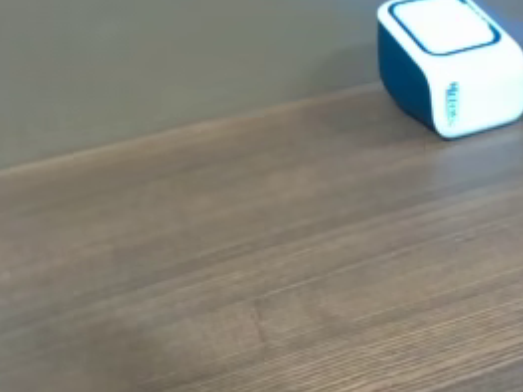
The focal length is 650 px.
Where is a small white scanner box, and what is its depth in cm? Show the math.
Pixel: (452, 60)
Endpoints: (383, 78), (518, 45)
Apparent span = √((518 - 383)² + (78 - 45)²) = 139 px
Real span ≈ 11.4 cm
Distance = focal length · real span / apparent span = 650 · 11.4 / 139 = 53.3 cm
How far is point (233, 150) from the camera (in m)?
0.561
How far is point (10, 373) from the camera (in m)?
0.358
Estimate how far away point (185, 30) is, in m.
0.579
